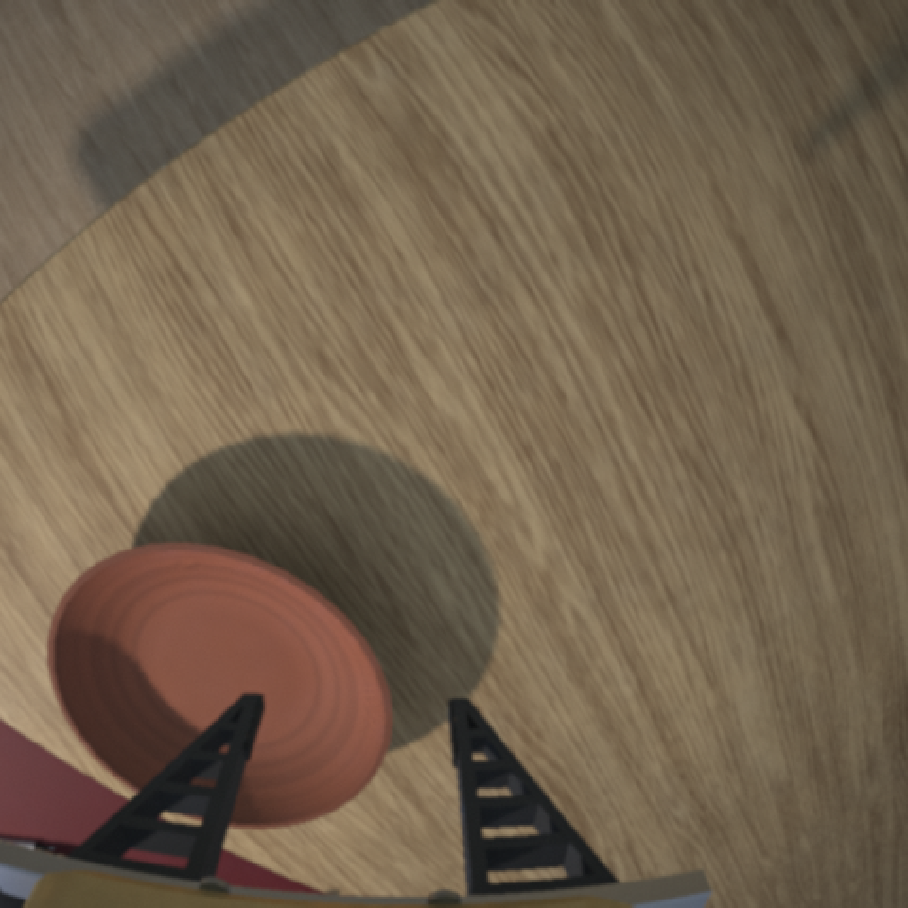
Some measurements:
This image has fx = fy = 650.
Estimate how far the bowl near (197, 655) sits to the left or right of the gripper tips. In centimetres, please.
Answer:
left by 7.6 cm
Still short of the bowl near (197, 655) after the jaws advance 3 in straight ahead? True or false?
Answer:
true
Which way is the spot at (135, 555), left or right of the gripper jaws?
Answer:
left
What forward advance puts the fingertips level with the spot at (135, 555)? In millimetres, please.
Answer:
81 mm
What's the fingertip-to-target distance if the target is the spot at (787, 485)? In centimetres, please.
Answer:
20.3 cm
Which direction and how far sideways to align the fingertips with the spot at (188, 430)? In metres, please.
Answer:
left by 0.071 m
